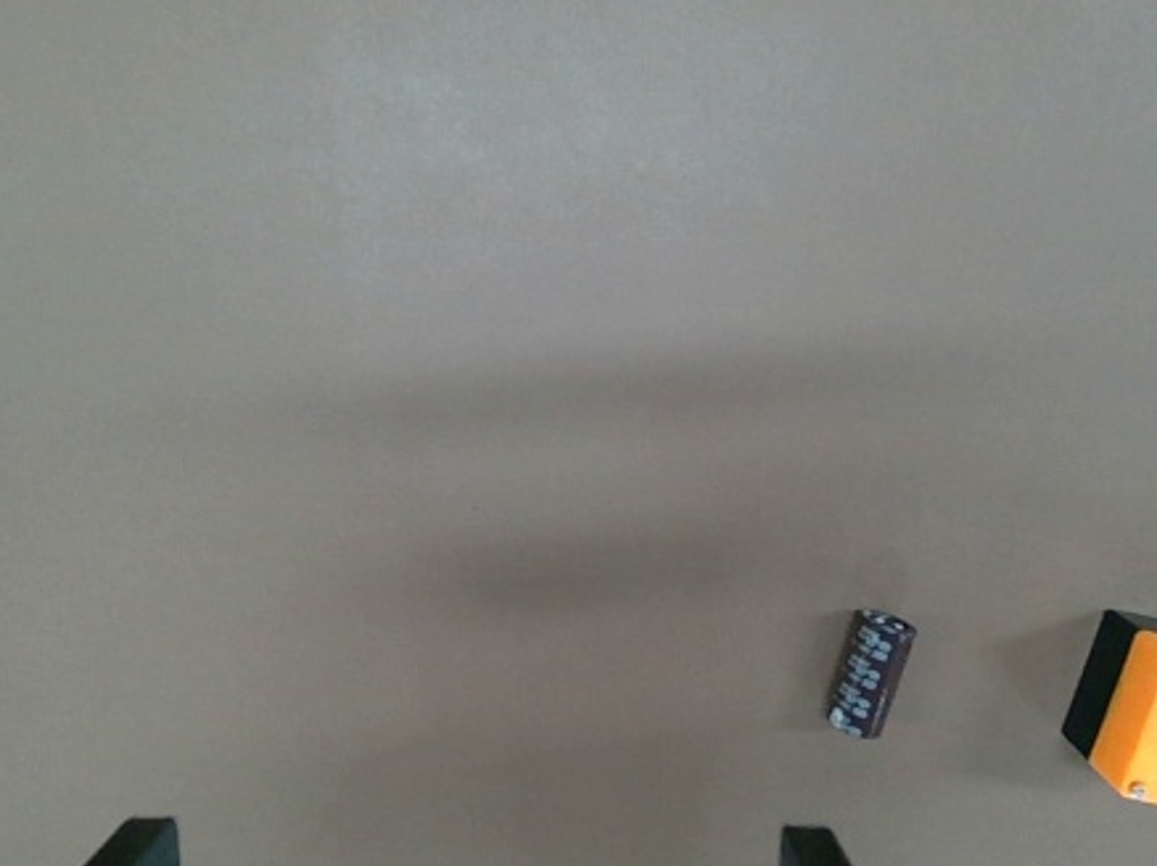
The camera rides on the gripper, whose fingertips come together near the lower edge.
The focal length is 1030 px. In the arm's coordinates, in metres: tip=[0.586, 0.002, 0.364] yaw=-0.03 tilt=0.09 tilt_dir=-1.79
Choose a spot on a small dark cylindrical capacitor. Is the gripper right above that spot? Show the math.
Small dark cylindrical capacitor: at (870, 674)
Going straight down, the gripper lands at: (539, 453)
Gap right in the picture ≈ 0.168 m
Gap up in the picture ≈ -0.113 m
Picture right, in the arm's axes = (cos(yaw), sin(yaw)) = (cos(-0.03), sin(-0.03)) = (1.000, -0.030)
Picture up, in the arm's axes = (-sin(yaw), cos(yaw)) = (0.030, 1.000)
Move = gap right × picture right + gap up × picture up = 0.168 × (1.000, -0.030) + (-0.113) × (0.030, 1.000) = (0.165, -0.118) m
Target = tip + move = (0.586, 0.002) + (0.165, -0.118) = (0.751, -0.116) m
Length of the move = √(0.165² + (-0.118)²) = 0.203 m
Lined up (within 0.02 m)? 0.203 ≥ 0.02, so no
